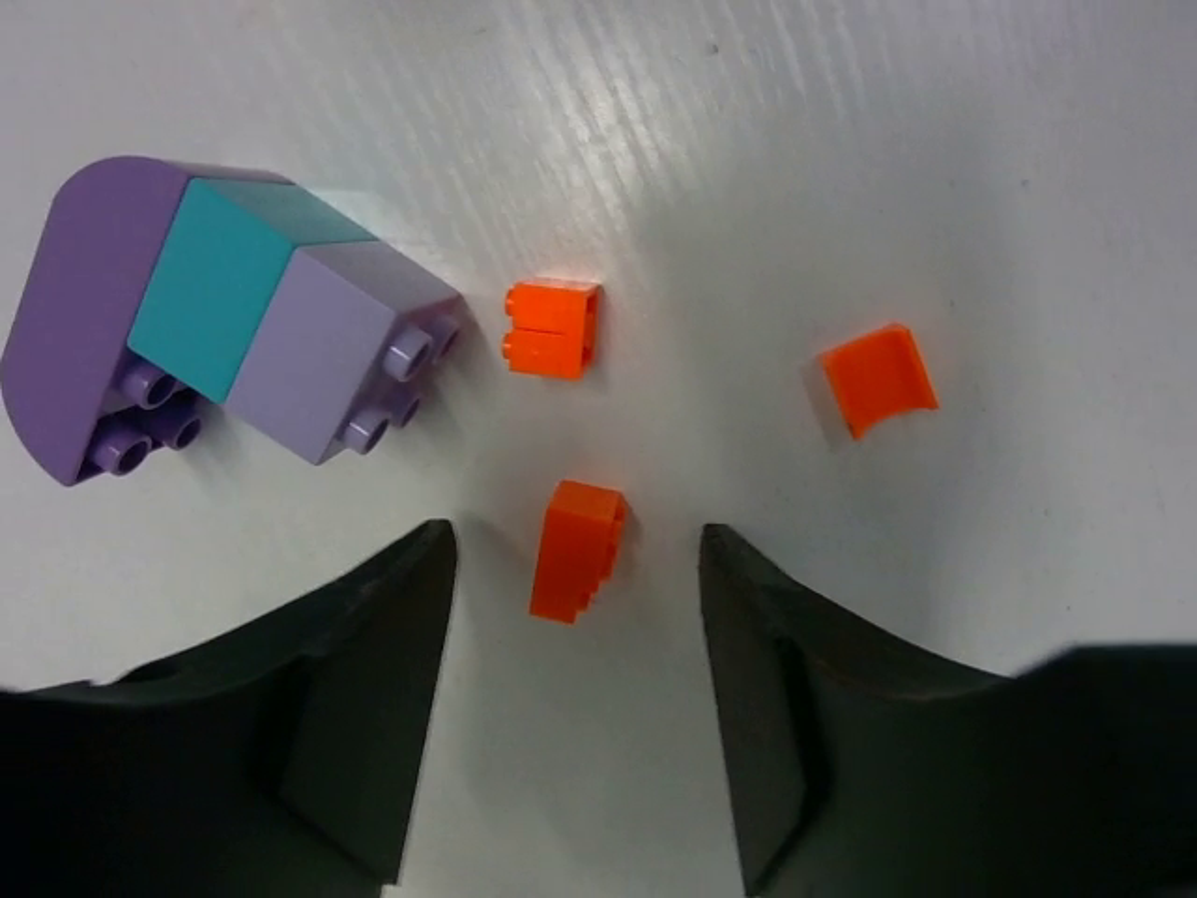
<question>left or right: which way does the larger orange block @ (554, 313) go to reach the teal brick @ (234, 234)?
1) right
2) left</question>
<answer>2)</answer>
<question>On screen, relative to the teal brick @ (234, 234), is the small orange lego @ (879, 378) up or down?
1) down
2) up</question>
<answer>1)</answer>
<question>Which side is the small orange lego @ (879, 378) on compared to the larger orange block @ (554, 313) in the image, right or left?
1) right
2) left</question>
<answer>1)</answer>
